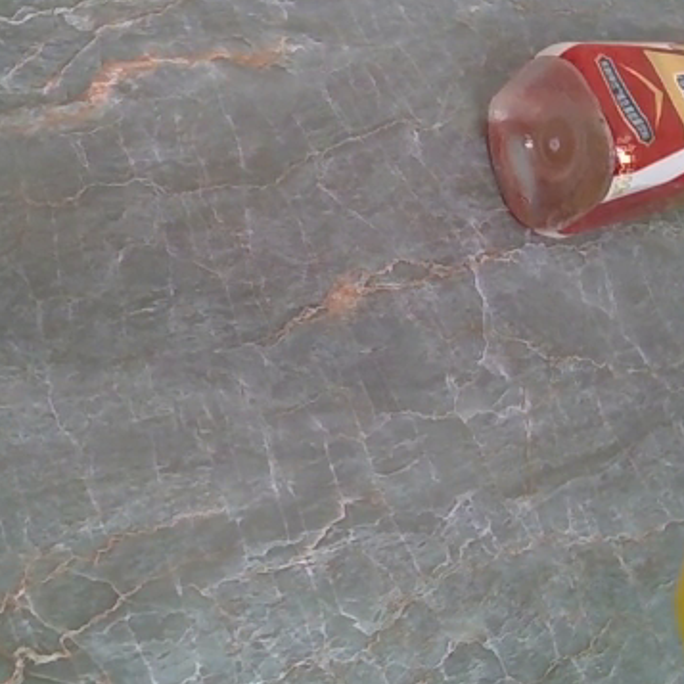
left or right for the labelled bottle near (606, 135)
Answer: Right.
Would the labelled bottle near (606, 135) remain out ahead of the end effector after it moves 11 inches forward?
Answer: No.
